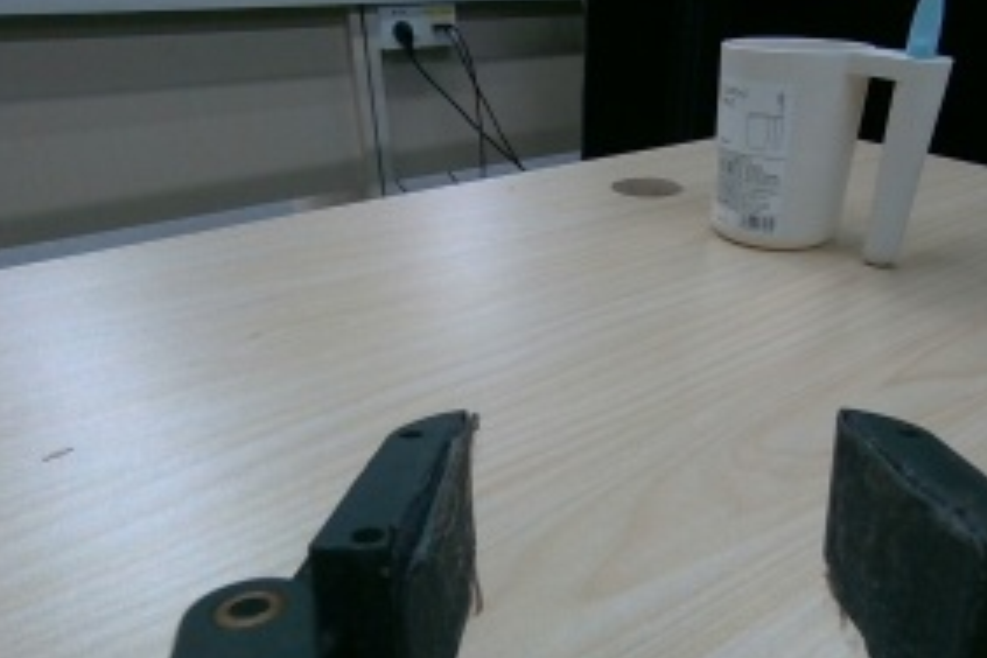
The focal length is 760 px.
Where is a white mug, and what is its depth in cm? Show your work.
Position in the image: (792, 78)
Endpoints: (807, 246), (838, 42)
Span in pixels = √((838 − 807)² + (246 − 42)²) = 206 px
Physical span ≈ 9.8 cm
Distance = focal length × physical span / span in pixels = 760 × 9.8 / 206 = 36.2 cm
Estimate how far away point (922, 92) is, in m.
0.338
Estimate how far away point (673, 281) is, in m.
0.365
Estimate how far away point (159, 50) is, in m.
1.244
